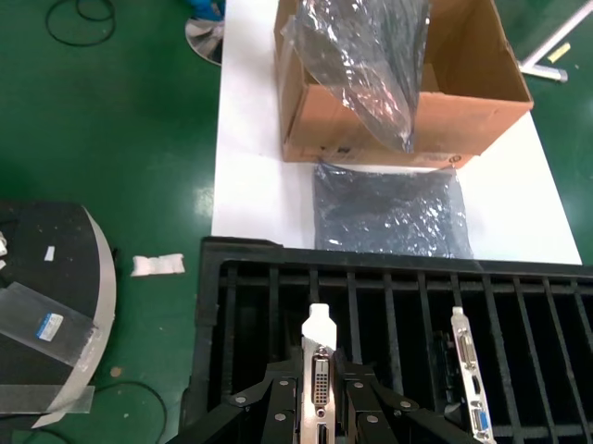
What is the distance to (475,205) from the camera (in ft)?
1.918

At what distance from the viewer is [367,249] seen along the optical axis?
47.9cm

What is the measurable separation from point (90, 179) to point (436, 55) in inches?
40.62

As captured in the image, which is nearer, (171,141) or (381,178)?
(381,178)

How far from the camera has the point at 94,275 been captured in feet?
2.590

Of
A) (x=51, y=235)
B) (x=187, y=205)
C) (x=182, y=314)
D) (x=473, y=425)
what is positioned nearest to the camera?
(x=473, y=425)

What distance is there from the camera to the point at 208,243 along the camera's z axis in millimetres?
319

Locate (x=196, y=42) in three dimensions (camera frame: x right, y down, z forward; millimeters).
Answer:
(-418, -753, 1485)

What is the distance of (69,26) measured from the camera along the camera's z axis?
52.87 inches

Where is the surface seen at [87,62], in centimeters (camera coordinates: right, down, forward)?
(-76.3, -58.7, 129.9)

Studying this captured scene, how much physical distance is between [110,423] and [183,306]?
1.055ft

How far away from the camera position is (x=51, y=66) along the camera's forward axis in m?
1.259

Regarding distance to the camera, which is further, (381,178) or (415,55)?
(381,178)

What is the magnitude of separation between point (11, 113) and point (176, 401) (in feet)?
3.440

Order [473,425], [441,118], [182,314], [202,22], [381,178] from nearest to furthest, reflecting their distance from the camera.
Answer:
[473,425] < [441,118] < [381,178] < [182,314] < [202,22]

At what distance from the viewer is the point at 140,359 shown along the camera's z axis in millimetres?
943

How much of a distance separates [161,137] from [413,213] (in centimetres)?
101.0

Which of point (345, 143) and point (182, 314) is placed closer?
point (345, 143)

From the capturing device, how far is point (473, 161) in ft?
2.030

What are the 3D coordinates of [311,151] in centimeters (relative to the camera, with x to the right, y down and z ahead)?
(1.9, -10.5, 52.3)

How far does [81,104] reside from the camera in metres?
1.228

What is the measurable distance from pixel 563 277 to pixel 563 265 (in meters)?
0.016

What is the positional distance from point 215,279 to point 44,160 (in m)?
1.115
